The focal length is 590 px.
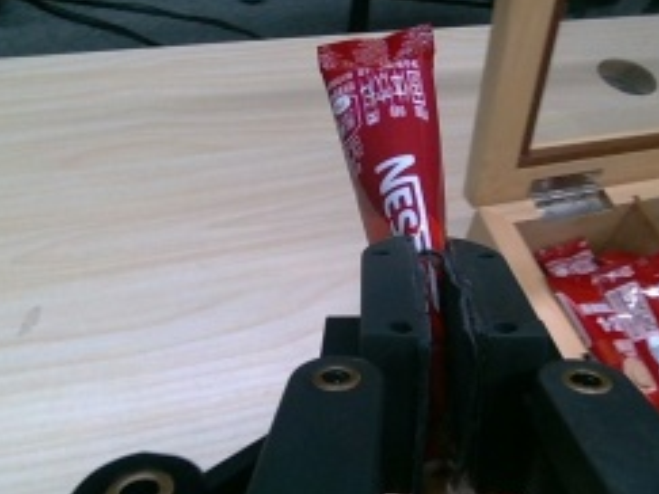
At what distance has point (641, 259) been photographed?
250 millimetres

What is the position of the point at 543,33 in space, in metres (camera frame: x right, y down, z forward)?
(0.080, -0.080, 0.215)

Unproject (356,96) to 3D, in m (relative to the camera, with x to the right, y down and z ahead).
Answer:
(0.005, -0.029, 0.113)

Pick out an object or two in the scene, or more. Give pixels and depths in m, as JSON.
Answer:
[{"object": "red coffee stick sachet", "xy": [389, 139], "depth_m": 0.110}]

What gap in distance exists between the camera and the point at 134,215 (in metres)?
0.338

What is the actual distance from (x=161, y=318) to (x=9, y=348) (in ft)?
0.222

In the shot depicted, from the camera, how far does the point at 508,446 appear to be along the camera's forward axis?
7.9cm

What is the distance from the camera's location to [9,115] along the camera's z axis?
15.13 inches

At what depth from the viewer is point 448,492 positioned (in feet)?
0.296

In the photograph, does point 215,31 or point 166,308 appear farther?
point 215,31

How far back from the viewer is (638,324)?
226 mm

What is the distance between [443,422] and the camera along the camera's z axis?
9.1 cm

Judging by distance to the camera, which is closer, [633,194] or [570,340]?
[570,340]

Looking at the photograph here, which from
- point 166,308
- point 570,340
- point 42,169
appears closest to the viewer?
point 570,340

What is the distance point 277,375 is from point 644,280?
0.170 metres

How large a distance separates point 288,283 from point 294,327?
27mm

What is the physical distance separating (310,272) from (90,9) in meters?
1.556

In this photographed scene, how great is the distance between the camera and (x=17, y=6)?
1.586 m
